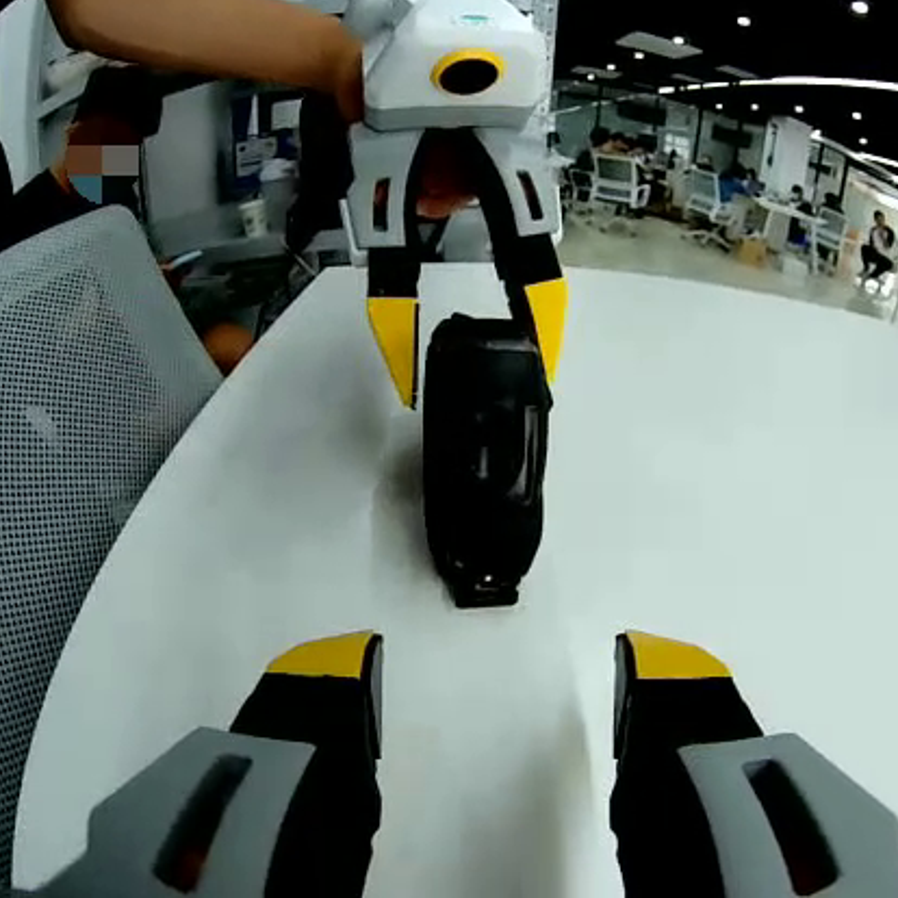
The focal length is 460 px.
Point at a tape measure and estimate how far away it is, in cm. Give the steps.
Position in the image: (489, 454)
Endpoints: (423, 458), (544, 465)
Size in the image = √((544 − 423)² + (465 − 458)²) = 121 px
Real size ≈ 4.5 cm
Depth = focal length × real size ÷ size in the image = 460 × 4.5 ÷ 121 = 17.1 cm
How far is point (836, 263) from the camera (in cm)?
388.1
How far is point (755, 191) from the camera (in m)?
4.166
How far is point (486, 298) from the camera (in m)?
0.465
